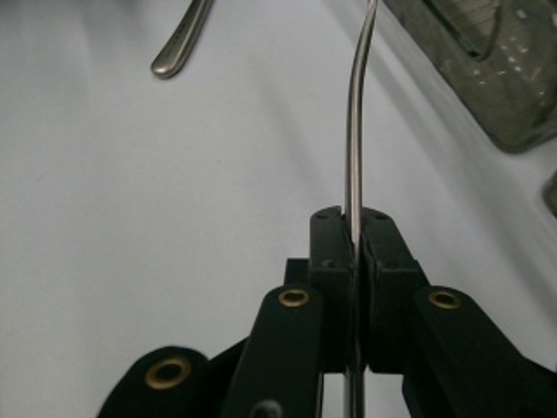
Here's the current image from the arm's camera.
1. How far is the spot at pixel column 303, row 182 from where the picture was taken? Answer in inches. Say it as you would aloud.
seven inches
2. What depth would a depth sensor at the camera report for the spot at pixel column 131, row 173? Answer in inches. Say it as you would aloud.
eight inches
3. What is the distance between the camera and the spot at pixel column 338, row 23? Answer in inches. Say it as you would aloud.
nine inches
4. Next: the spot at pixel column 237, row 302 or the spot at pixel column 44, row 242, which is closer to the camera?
the spot at pixel column 237, row 302
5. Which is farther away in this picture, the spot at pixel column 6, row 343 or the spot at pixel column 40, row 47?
the spot at pixel column 40, row 47
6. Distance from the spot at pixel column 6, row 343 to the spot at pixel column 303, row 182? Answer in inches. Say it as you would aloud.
six inches
